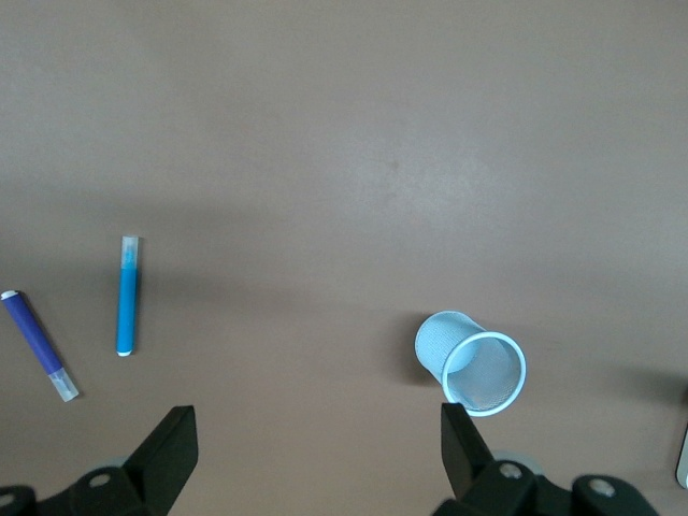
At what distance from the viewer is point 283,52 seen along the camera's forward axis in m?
0.435

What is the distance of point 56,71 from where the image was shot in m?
0.411

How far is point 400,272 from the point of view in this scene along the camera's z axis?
490 millimetres

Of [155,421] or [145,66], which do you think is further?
[155,421]

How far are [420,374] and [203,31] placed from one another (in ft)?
1.490

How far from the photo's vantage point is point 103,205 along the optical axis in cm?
43.7

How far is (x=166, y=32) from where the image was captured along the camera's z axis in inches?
16.47

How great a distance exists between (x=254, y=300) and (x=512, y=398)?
29.6 cm

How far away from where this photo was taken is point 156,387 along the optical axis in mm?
474

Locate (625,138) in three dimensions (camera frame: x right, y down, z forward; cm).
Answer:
(33.7, -14.7, 49.8)

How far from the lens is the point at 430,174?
47.5 centimetres

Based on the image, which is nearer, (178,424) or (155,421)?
(178,424)

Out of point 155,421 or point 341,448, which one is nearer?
point 155,421

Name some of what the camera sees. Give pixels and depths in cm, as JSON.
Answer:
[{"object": "light blue cup", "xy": [473, 360], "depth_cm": 51.2}]

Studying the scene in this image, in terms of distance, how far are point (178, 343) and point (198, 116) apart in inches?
9.85

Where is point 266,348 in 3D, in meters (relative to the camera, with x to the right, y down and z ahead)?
(-0.093, 0.104, 0.483)

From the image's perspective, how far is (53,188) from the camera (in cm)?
42.8

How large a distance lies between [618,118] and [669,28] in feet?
0.373
